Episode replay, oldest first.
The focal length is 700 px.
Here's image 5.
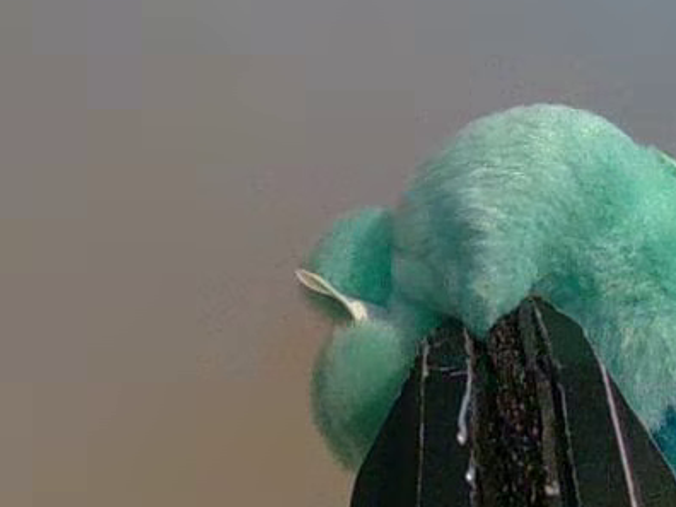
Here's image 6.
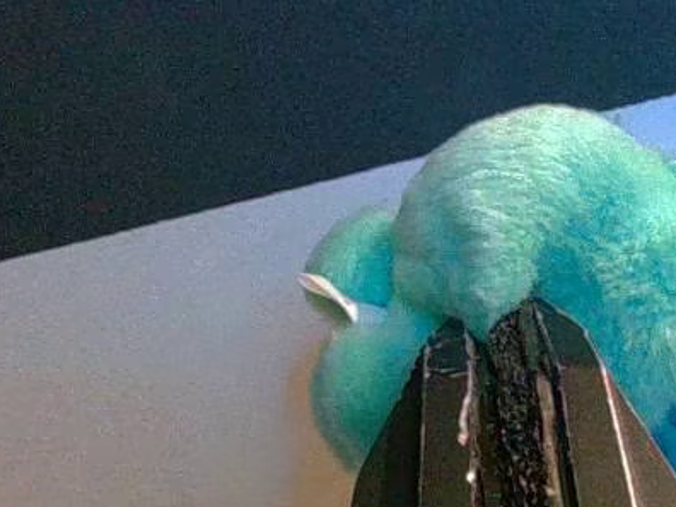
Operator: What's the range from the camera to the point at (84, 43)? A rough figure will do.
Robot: About 25 centimetres
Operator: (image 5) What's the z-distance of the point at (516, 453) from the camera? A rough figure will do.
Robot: About 7 centimetres
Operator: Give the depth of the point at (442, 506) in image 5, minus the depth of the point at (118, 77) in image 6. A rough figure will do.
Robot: -18 centimetres
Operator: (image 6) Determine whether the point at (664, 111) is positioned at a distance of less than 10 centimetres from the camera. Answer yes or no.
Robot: No
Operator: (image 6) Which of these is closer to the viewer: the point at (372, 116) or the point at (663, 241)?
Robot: The point at (663, 241)
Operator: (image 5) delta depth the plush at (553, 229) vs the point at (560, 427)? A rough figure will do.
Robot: About 3 centimetres
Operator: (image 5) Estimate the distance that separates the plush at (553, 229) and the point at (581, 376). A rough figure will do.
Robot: About 3 centimetres
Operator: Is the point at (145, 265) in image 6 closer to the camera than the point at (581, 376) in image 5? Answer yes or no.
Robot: No
